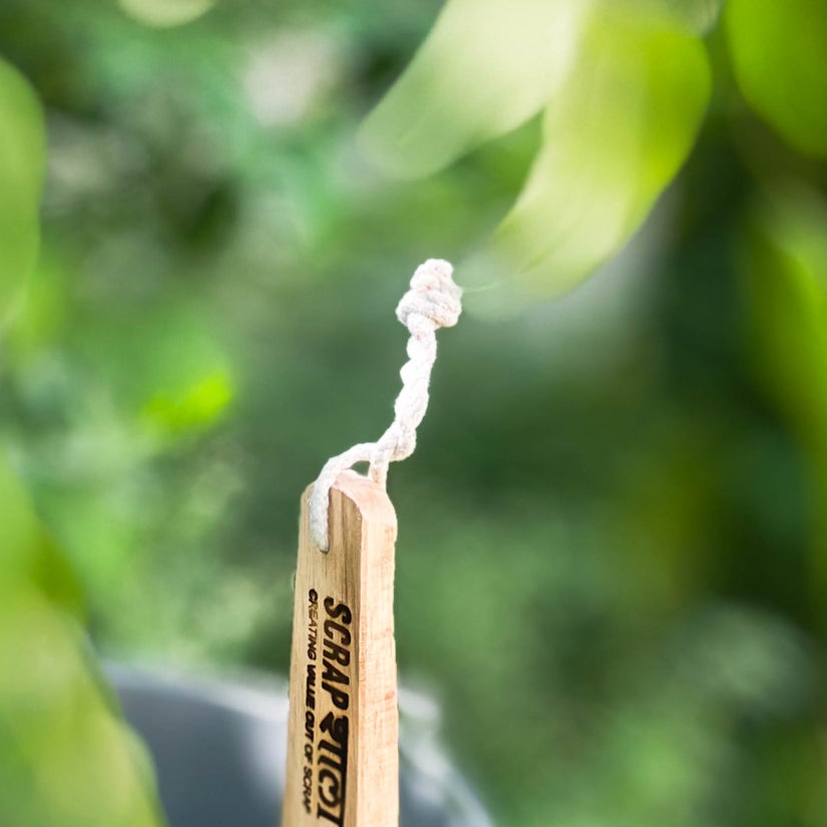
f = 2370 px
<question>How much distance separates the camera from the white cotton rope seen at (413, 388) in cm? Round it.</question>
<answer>50 cm</answer>
